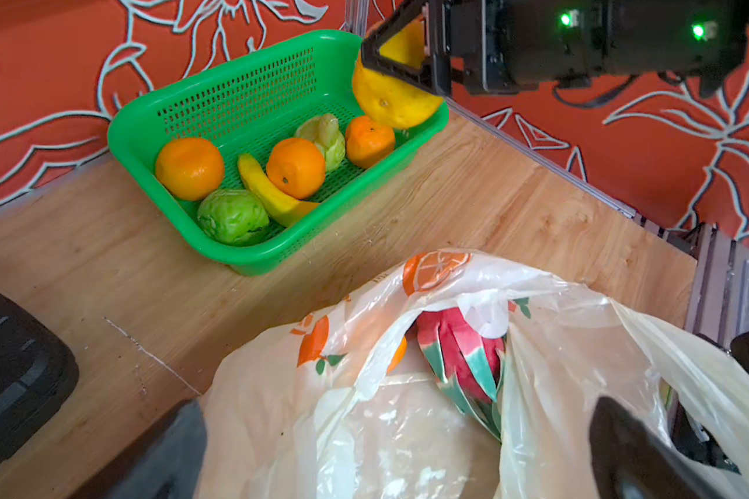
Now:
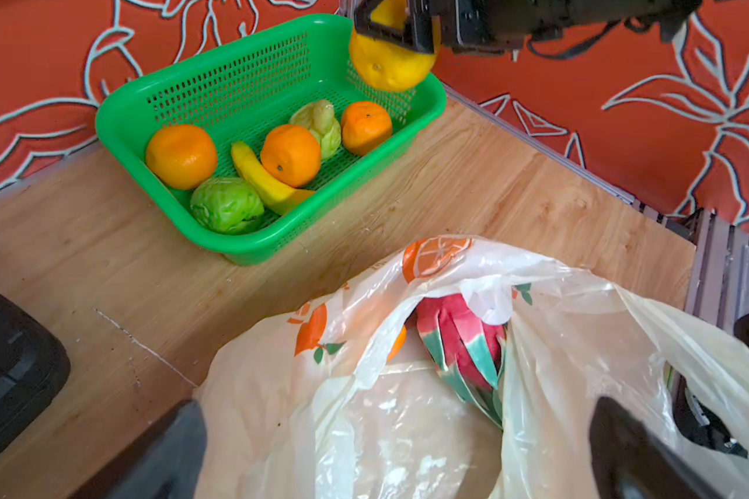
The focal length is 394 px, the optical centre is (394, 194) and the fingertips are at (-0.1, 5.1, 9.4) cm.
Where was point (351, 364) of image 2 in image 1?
[351, 376]
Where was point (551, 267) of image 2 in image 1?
[548, 281]
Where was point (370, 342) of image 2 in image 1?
[371, 354]
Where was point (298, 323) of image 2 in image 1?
[300, 334]
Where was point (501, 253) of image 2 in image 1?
[499, 267]
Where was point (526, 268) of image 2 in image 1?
[523, 282]
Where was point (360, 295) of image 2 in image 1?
[361, 308]
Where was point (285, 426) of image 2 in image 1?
[288, 435]
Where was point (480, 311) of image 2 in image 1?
[476, 325]
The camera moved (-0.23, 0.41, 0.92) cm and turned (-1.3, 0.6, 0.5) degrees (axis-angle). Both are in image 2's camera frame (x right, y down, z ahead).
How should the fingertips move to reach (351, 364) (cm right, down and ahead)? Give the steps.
Match in image 1: (351, 376)
Lens distortion: small
Without the rotation = (351, 376) rotated by (1.3, -0.6, -0.5) degrees = (349, 366)
Shift in x = 349 - 351 = -2 px, too small to triangulate
Depth by eye ~ 22.8 cm
Right of the camera ~ -2.5 cm
Down from the camera ~ 9.2 cm
Offset = (right, down, depth) - fingertips = (-2.5, 9.2, 22.8) - (-0.1, 5.1, 9.4) = (-2.4, 4.1, 13.4) cm
Between the fingers? no
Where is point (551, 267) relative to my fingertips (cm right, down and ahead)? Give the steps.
Match in image 1: (548, 281)
Lens distortion: small
Without the rotation = (548, 281) rotated by (1.3, -0.6, -0.5) degrees = (543, 270)
Shift in x = 543 - 551 = -8 px, too small to triangulate
Depth by eye ~ 28.7 cm
Right of the camera ~ 11.5 cm
Down from the camera ~ 4.9 cm
Offset = (right, down, depth) - fingertips = (11.5, 4.9, 28.7) - (-0.1, 5.1, 9.4) = (11.6, -0.2, 19.3) cm
Between the fingers? no
